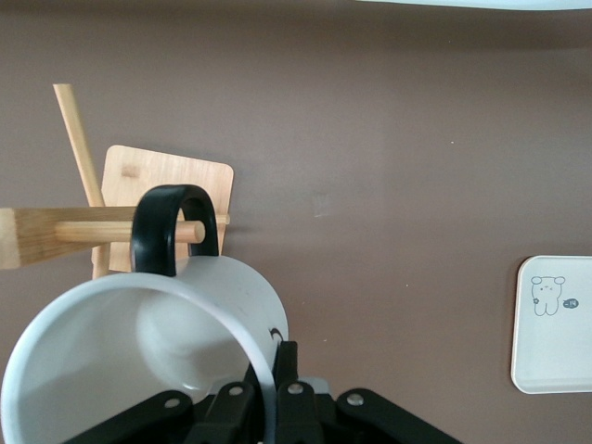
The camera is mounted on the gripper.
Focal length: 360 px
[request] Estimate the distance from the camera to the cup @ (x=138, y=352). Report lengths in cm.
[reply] 18.1
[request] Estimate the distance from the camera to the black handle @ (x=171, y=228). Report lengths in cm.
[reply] 13.2
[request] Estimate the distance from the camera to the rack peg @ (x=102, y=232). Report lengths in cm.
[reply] 19.6
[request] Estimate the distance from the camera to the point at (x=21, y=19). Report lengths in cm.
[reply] 44.6
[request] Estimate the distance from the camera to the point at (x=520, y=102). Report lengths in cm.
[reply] 53.9
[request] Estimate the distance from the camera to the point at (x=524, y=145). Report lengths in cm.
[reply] 54.3
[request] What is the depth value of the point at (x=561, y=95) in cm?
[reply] 54.7
